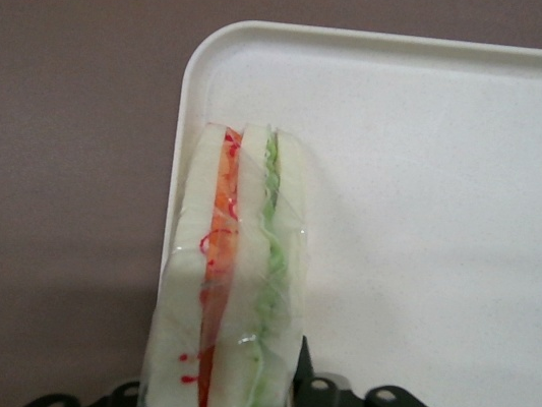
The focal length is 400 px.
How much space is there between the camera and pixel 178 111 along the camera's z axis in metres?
0.21

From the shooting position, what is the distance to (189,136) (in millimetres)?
204

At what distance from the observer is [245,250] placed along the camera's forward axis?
13.4 centimetres

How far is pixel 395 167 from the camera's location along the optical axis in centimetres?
20.0

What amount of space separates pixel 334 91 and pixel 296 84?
0.02 metres

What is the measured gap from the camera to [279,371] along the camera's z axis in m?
0.12

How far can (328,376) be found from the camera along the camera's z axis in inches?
7.66

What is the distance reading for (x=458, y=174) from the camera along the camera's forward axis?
19.7 cm

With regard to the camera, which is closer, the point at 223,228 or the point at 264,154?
the point at 223,228

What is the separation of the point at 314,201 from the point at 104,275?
116 millimetres

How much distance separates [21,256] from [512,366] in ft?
0.85

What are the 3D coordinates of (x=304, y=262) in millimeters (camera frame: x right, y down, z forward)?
(17, 30, 199)

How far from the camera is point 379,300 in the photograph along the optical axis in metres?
0.20

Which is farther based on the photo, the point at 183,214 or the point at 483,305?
the point at 483,305

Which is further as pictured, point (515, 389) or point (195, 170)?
point (515, 389)

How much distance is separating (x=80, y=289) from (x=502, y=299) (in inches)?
8.57

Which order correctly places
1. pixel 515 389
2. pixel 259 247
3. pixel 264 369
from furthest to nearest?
pixel 515 389 → pixel 259 247 → pixel 264 369

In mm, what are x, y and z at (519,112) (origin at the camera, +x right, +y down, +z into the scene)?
(128, -47, 197)

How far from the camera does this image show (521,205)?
193 mm

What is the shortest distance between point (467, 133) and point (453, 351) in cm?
11.1

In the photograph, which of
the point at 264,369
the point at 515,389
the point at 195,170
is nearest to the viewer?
the point at 264,369

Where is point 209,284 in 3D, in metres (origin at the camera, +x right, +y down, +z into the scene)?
(-0.019, 0.025, 0.124)

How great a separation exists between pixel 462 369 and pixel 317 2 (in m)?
0.20
